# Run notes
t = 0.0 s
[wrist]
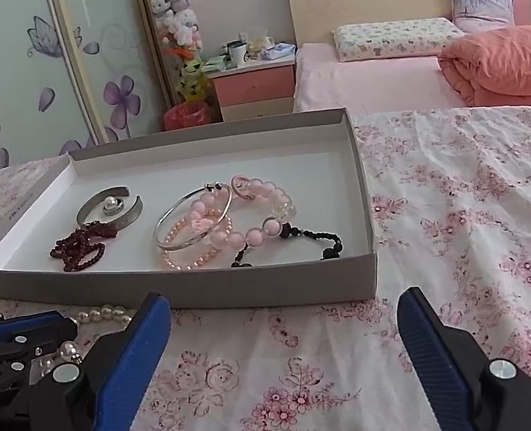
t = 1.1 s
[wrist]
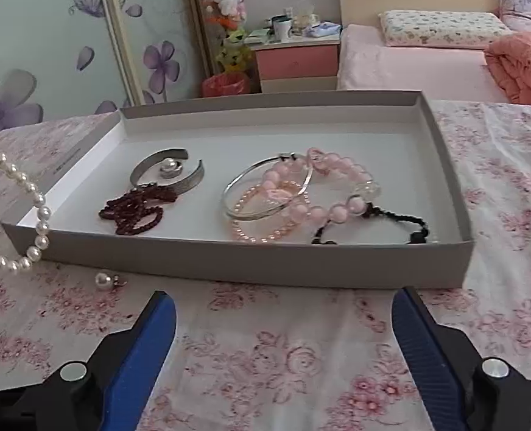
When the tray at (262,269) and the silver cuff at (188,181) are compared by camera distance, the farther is the silver cuff.
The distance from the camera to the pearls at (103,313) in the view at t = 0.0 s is 0.22 m.
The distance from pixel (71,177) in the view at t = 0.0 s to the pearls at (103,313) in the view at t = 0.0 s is 0.25 m.
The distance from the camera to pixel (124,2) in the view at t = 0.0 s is 1.78 m.
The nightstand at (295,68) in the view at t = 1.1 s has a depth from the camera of 1.86 m.
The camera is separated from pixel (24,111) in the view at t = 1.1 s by 1.01 m.
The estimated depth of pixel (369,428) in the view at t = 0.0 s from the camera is 0.14 m.
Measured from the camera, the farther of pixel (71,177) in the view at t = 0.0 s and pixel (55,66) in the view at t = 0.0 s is pixel (55,66) in the view at t = 0.0 s.
